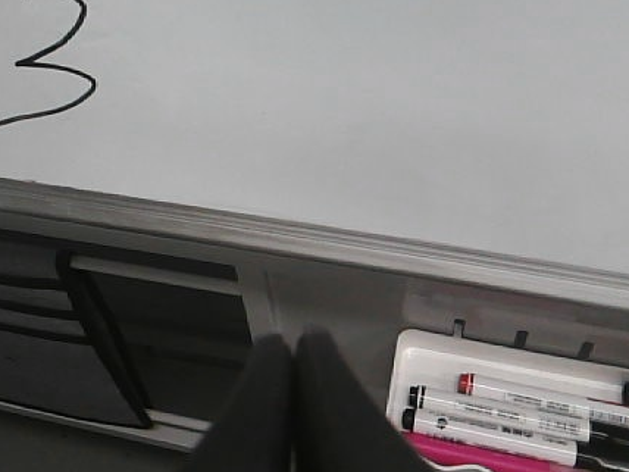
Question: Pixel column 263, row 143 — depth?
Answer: 37.3 centimetres.

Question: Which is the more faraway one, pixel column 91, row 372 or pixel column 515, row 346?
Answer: Pixel column 91, row 372.

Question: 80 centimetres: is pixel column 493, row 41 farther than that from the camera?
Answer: No.

